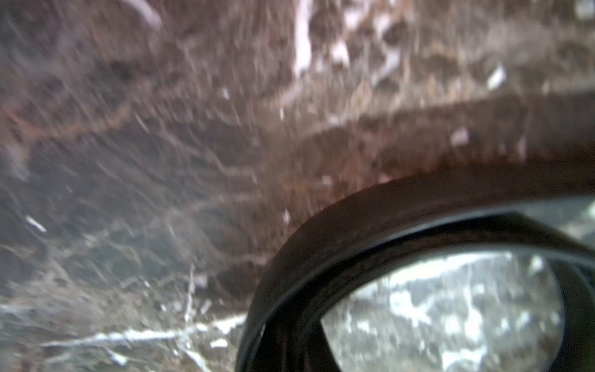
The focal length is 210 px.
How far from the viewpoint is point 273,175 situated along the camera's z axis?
0.082m

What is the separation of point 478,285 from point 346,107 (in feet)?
0.284

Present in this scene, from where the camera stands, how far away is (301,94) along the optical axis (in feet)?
0.247

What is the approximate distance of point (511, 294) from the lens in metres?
0.085

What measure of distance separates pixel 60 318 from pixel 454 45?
8.21 inches

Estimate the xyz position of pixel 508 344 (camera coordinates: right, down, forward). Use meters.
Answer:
(0.093, 0.066, 0.090)

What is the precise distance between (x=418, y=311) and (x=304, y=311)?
56 millimetres

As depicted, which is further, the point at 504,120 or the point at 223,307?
the point at 223,307

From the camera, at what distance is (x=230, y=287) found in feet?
0.312

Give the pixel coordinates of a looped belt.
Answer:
(354, 222)

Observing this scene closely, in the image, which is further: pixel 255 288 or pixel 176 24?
pixel 255 288

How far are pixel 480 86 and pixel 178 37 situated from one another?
0.346ft

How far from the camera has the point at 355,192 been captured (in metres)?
0.081

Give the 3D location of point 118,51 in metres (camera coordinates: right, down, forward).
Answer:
(-0.065, -0.045, 0.077)

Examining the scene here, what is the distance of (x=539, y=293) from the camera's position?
8.4cm

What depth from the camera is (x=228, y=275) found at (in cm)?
9.4

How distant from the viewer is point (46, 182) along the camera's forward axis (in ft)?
0.299
